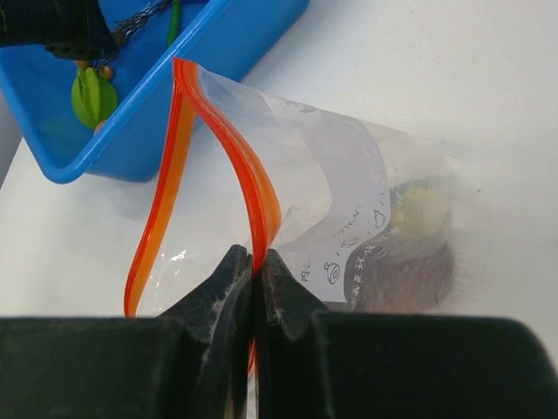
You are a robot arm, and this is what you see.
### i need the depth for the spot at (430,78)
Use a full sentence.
Along the camera's viewing axis, the spot at (430,78) is 390 millimetres out.

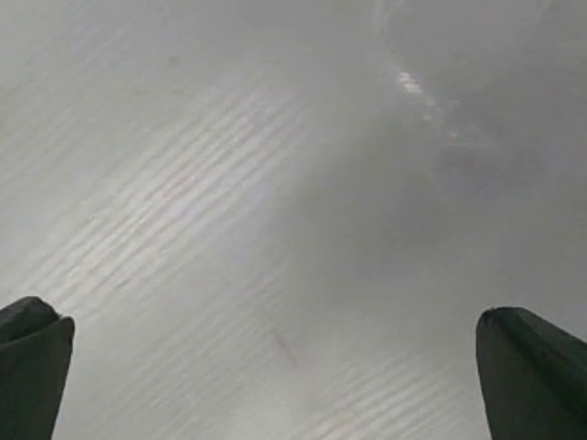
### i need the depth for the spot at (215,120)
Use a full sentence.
Along the camera's viewing axis, the spot at (215,120) is 294 millimetres out.

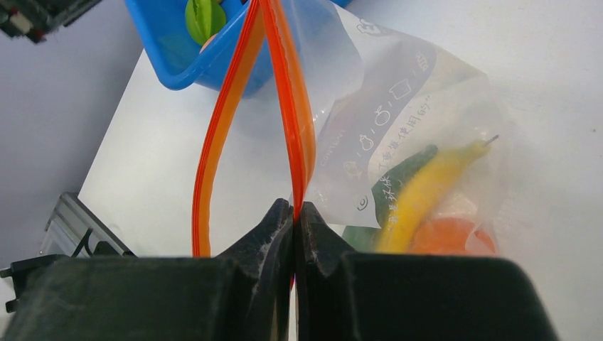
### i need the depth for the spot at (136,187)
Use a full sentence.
Along the camera's viewing axis, the spot at (136,187) is 540 millimetres out.

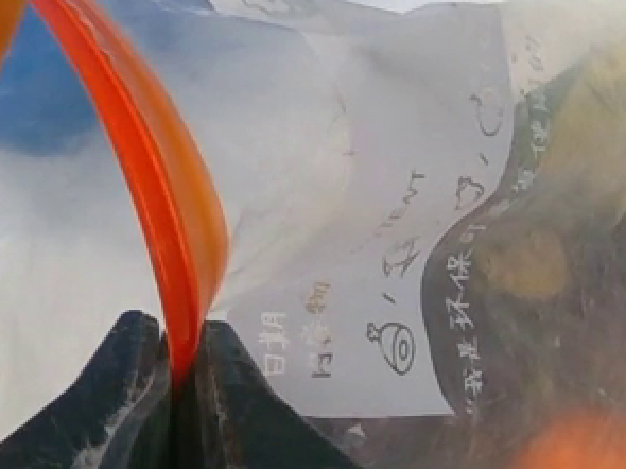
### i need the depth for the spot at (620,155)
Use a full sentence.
Along the camera's viewing axis, the spot at (620,155) is 335 millimetres out.

